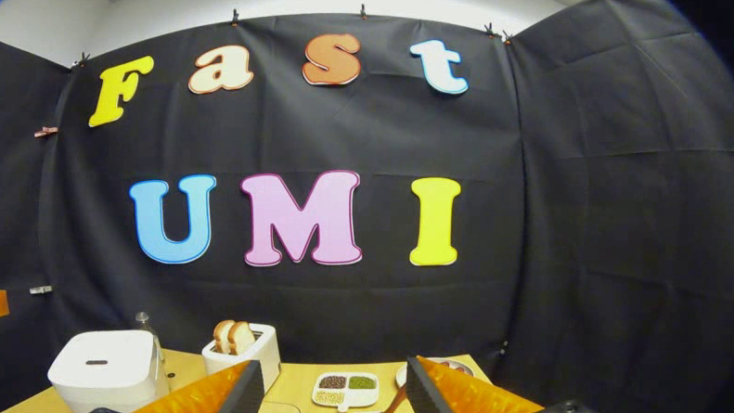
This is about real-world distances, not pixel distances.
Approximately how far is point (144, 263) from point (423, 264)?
3.037ft

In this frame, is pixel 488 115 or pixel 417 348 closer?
pixel 417 348

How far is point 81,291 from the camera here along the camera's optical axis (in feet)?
2.102

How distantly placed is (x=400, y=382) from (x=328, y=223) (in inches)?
21.85

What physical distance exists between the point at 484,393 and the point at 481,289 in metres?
0.983

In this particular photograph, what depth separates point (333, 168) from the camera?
91.7 cm

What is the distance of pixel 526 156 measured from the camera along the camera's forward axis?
3.488ft

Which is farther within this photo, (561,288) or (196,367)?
(561,288)

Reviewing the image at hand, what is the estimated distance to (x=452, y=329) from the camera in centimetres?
94.3

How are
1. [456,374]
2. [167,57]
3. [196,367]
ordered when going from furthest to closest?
[167,57] > [196,367] > [456,374]

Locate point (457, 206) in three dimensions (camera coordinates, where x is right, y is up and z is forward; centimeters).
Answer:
(30.4, 0.4, 97.9)

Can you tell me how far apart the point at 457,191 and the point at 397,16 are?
3.068 ft

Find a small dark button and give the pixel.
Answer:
(95, 363)

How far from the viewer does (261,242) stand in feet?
2.807

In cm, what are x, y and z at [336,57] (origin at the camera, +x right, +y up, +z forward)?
(-9.4, 62.6, 97.1)

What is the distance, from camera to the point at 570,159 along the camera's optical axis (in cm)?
87.3

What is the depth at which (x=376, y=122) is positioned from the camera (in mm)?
957

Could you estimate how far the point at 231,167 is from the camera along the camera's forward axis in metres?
0.859
